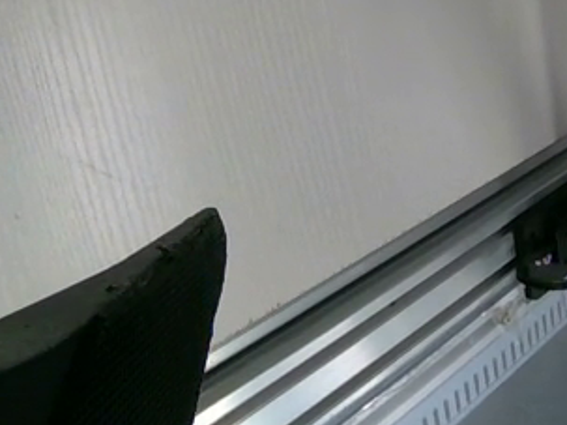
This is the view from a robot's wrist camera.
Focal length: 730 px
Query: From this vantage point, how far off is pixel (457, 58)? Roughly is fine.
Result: about 0.46 meters
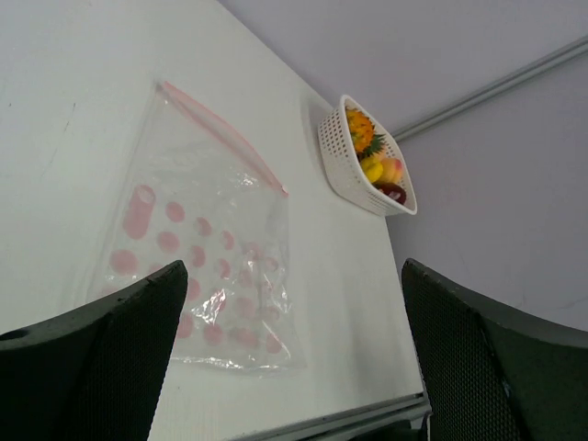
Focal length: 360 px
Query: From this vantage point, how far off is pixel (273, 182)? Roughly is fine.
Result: about 0.59 meters
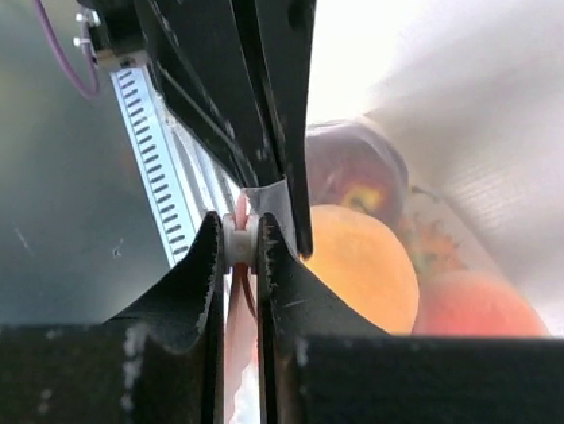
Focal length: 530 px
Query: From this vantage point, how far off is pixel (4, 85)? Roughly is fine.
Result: about 0.64 meters
